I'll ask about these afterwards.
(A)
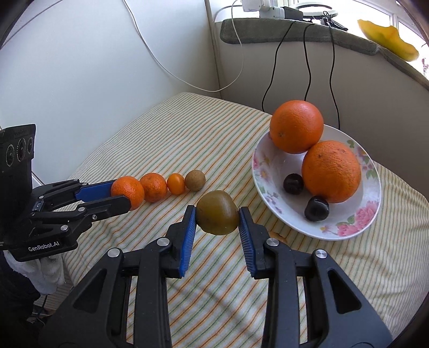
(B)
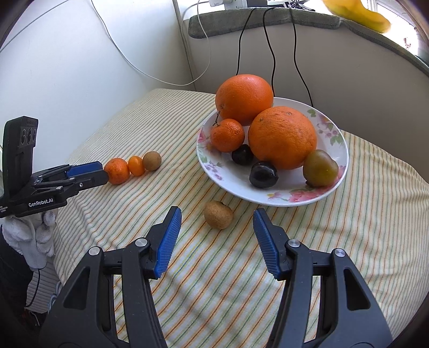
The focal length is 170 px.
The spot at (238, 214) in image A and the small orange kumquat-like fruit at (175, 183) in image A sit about 4 in from each other.
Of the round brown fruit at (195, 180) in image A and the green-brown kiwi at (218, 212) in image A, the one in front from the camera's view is the green-brown kiwi.
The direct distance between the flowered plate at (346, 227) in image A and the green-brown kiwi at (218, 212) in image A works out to 5 in.
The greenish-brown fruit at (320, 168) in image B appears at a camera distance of 5 in.
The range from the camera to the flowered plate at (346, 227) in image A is 5 in.
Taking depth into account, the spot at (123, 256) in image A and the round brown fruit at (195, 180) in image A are 5 in apart.
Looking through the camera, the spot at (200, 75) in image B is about 20 in away.
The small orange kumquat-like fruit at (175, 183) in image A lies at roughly 8 in from the camera.
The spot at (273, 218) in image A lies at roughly 7 in from the camera.
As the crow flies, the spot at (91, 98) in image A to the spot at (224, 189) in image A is 13 in.
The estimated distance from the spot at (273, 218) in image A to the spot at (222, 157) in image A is 4 in.
